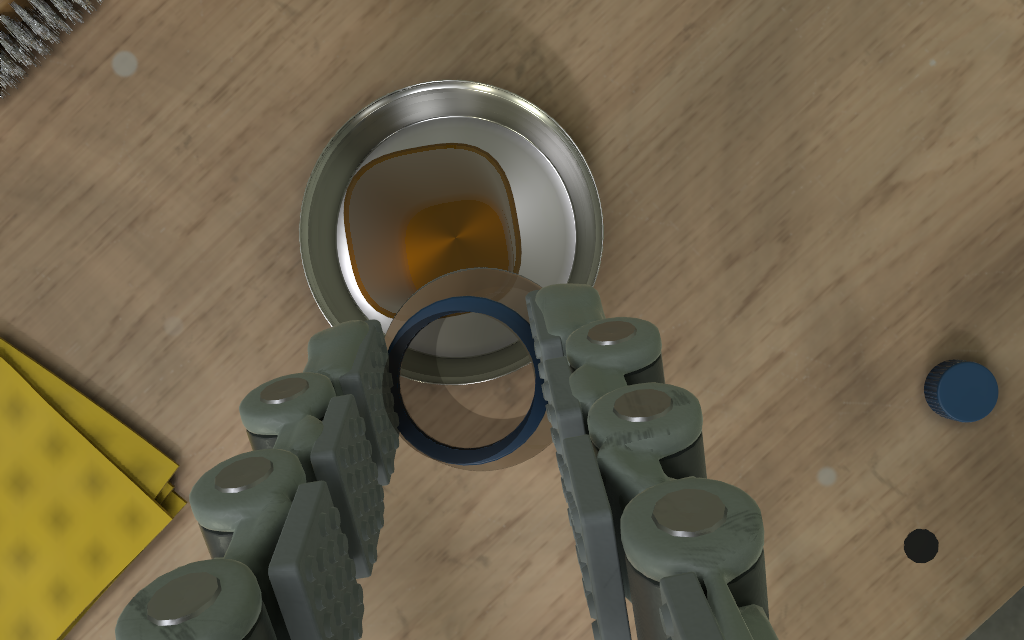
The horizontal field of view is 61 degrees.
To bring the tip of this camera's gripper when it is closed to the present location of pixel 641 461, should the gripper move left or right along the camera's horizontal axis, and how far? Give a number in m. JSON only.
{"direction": "right", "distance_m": 0.024}

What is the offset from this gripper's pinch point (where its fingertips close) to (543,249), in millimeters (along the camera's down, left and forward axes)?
(-51, -25, 306)

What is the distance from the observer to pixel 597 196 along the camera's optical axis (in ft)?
1.395

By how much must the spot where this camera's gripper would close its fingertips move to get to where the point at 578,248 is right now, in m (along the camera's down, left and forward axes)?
(-0.052, -0.043, 0.303)

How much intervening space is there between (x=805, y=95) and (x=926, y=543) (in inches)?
9.80

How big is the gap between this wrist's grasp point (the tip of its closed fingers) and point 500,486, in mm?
330

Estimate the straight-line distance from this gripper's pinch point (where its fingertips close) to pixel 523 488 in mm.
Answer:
330

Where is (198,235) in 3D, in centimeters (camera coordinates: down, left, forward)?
(-4.6, 17.0, 47.0)

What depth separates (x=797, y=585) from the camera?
468mm

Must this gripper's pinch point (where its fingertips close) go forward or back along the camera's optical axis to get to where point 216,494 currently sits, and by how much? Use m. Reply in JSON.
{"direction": "back", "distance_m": 0.037}

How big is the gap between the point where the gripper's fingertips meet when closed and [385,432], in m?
0.015

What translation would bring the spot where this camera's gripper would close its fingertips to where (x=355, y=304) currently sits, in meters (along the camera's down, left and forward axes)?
(-0.023, 0.074, 0.308)

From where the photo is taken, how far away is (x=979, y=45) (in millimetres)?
462

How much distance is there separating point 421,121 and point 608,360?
34.9 centimetres

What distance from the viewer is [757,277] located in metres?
0.466

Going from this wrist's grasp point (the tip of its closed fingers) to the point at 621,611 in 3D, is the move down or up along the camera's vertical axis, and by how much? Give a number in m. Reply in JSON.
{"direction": "down", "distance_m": 0.019}

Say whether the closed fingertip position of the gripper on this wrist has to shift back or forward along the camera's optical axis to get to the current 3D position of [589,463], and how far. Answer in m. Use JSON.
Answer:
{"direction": "back", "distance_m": 0.043}

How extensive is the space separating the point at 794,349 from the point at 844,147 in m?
0.111

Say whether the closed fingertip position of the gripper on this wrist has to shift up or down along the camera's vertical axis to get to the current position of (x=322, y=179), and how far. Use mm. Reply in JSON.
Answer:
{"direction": "up", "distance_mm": 85}

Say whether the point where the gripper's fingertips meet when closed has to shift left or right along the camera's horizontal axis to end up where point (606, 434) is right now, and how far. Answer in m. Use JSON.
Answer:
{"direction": "right", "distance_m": 0.020}
